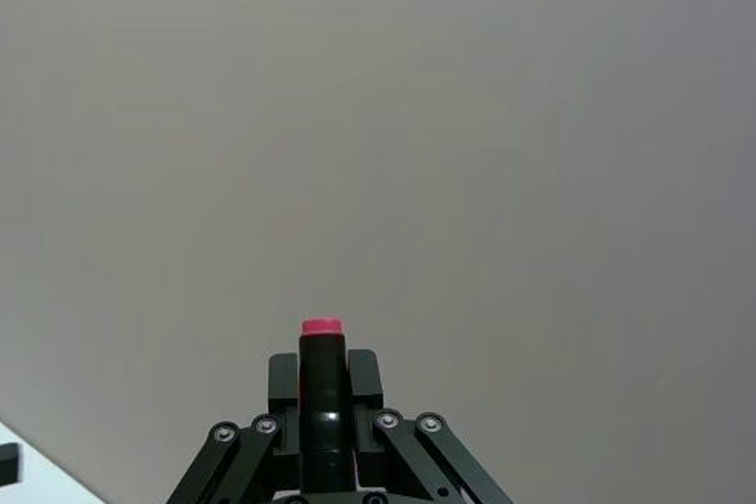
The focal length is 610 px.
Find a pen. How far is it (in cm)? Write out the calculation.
Pixel: (322, 362)
Opposite edges: (299, 406), (351, 404)
Size in the image = √((351 − 299)² + (406 − 404)²) = 52 px
Physical size ≈ 1.2 cm
Distance from the camera = focal length × physical size ÷ size in the image = 610 × 1.2 ÷ 52 = 14.1 cm
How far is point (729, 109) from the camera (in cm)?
22.8
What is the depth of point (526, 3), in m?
0.262
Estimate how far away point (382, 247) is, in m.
0.320
